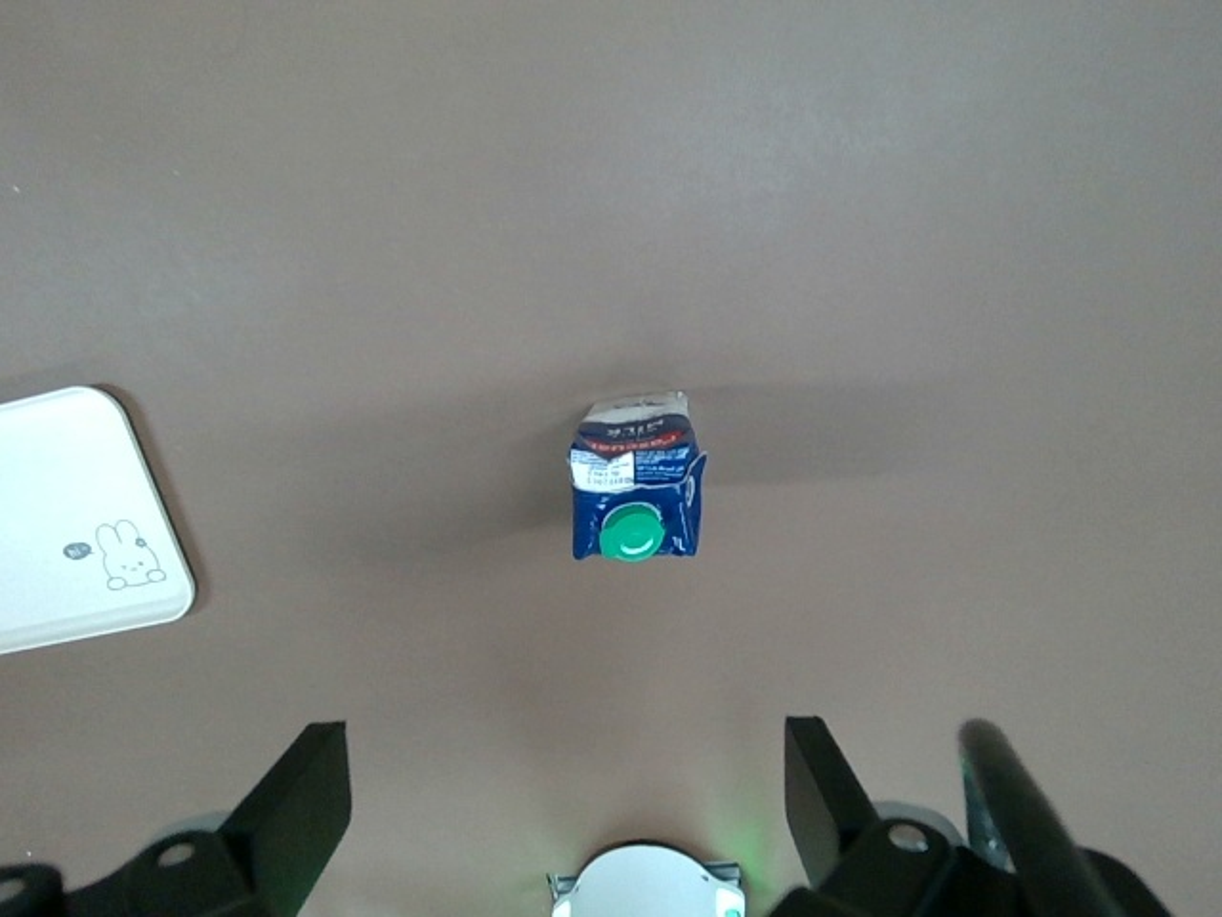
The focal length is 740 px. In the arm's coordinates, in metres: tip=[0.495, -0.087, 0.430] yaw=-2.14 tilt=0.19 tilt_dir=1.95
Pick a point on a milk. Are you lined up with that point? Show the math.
Milk: pixel (636, 503)
Going straight down, the gripper lands at: (642, 447)
Error right in the image ≈ -0.001 m
Error up in the image ≈ -0.026 m
Image right, in the arm's axes = (cos(yaw), sin(yaw)) = (cos(-2.14), sin(-2.14)) = (-0.539, -0.842)
Image up, in the arm's axes = (-sin(yaw), cos(yaw)) = (0.842, -0.539)
Move = error right * image right + error up * image up = -0.001 * (-0.539, -0.842) + (-0.026) * (0.842, -0.539) = (-0.021, 0.015) m
Goal = tip + move = (0.495, -0.087) + (-0.021, 0.015) = (0.474, -0.072) m
Distance to move = sqrt((-0.021)^2 + 0.015^2) = 0.026 m
Lined up (within 0.02 m)? 0.026 >= 0.02, so no
